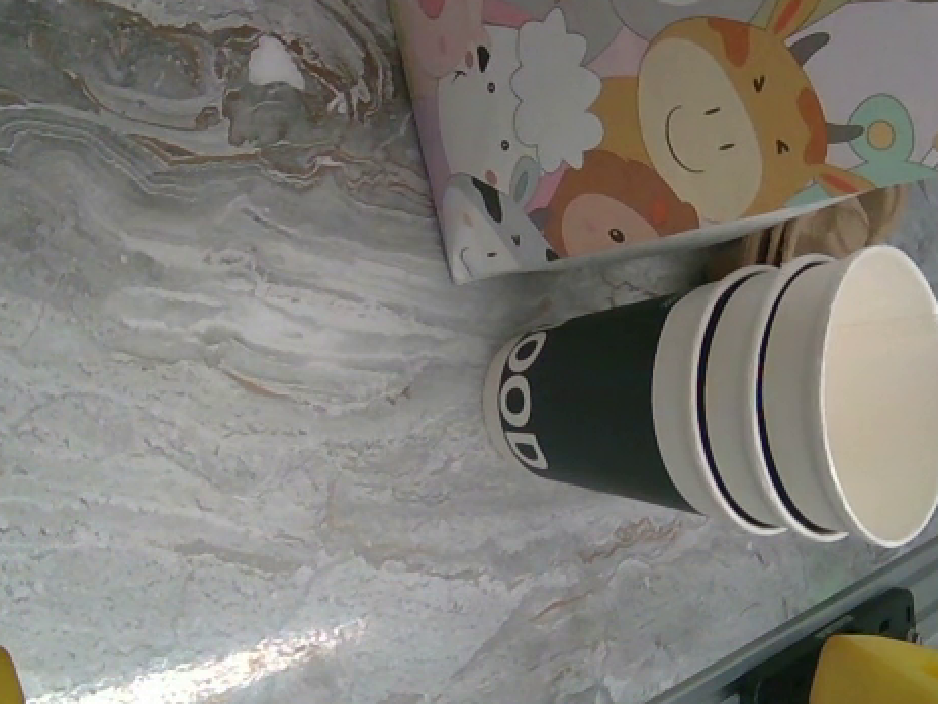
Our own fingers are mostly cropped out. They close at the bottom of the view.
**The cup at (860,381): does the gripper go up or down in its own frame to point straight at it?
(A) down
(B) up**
A

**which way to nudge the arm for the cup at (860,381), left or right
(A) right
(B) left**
A

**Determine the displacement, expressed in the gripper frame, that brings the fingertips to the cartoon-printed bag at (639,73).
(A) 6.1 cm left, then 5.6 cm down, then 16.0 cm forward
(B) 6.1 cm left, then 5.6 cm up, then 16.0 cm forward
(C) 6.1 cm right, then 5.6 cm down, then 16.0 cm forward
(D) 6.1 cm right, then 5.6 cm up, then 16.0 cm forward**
D

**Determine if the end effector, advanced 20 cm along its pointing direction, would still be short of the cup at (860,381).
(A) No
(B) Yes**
A

